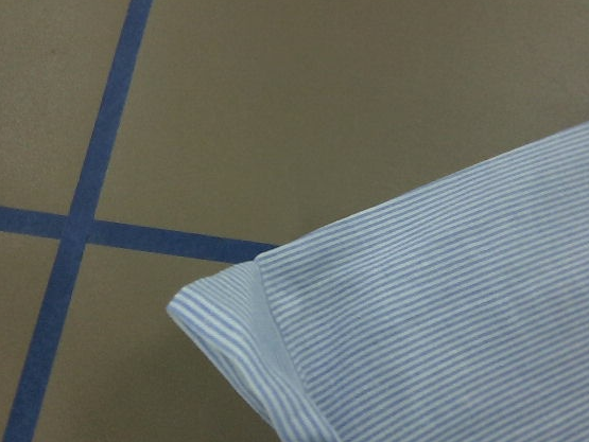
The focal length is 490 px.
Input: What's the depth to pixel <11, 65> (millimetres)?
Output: 212 millimetres
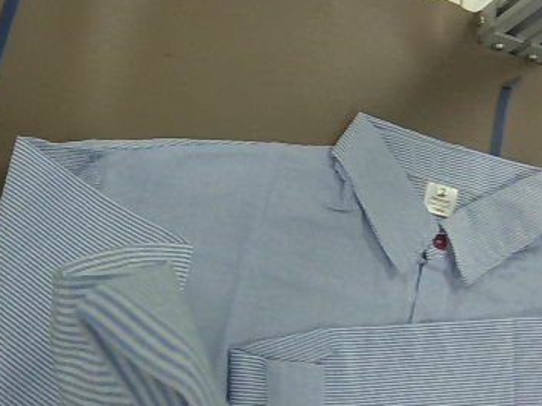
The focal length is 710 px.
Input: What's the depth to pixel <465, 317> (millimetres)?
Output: 551 millimetres
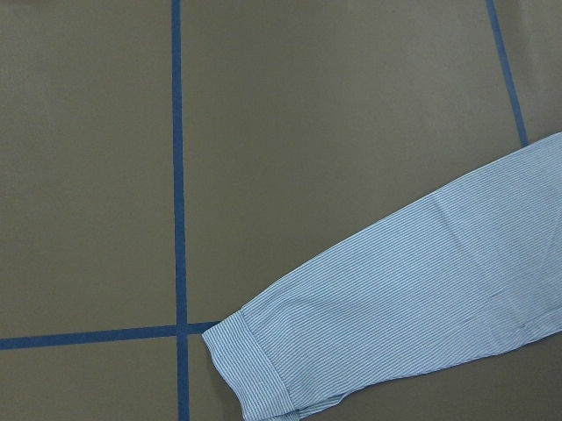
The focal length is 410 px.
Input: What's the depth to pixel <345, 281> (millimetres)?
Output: 416 millimetres
